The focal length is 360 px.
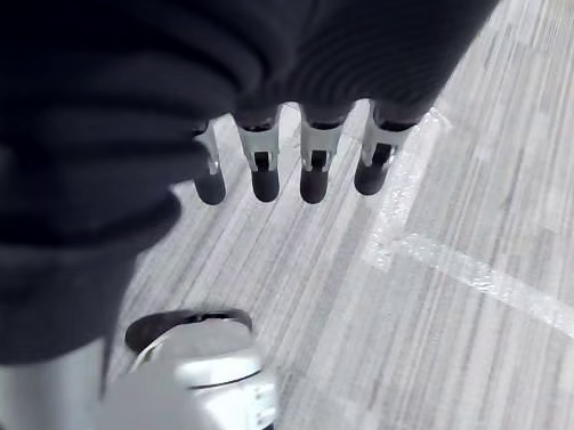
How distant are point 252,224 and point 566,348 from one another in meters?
0.545

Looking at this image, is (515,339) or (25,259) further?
(515,339)

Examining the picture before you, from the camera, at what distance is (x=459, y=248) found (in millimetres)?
634

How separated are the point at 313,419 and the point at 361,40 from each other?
1.819 ft

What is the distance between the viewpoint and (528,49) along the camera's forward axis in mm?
811

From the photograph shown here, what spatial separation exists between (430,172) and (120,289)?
2.249ft

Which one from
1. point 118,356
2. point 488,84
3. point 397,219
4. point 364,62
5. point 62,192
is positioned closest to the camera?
point 62,192

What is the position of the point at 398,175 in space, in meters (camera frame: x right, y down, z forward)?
(0.202, -0.071, 0.675)

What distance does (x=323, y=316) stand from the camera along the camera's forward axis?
561mm

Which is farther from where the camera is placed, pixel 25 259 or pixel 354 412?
pixel 354 412

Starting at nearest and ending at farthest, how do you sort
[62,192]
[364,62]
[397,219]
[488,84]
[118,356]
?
1. [62,192]
2. [364,62]
3. [118,356]
4. [397,219]
5. [488,84]

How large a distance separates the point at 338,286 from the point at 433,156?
1.017 ft

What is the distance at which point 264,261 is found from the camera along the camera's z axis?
57.9 centimetres

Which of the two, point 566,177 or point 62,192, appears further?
point 566,177

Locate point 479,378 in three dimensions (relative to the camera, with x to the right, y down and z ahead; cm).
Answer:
(29.6, 25.2, 56.4)

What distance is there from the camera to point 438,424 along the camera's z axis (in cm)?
53.5

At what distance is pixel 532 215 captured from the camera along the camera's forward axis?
67.6 centimetres

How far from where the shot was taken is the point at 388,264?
1.988 feet

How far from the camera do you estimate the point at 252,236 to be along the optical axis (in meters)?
0.592

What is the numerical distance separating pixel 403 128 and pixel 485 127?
694 mm

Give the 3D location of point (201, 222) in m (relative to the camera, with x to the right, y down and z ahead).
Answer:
(-0.142, 0.014, 0.590)

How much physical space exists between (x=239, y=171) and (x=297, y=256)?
6.97 inches

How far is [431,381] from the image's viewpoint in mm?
552
